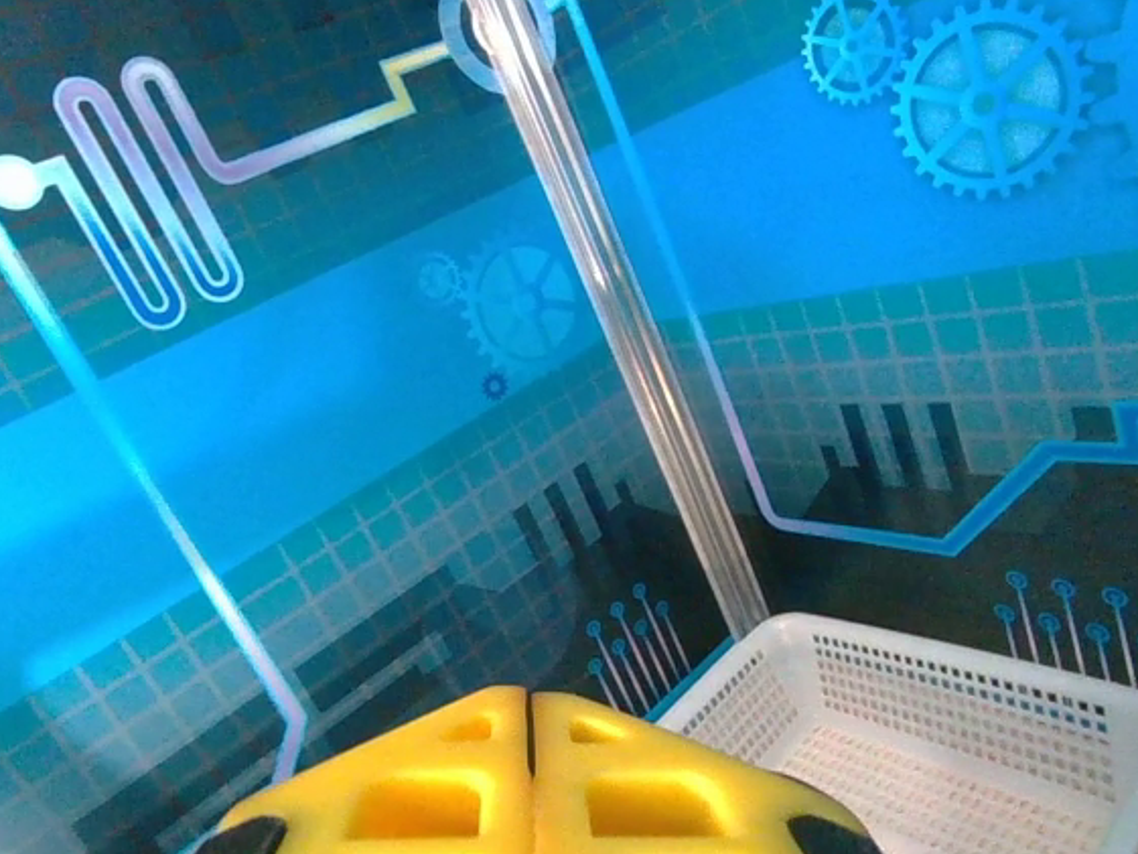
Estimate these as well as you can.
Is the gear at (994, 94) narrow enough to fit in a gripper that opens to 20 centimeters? Yes.
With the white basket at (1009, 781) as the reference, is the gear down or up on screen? Up.
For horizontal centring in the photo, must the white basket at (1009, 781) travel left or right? Left.
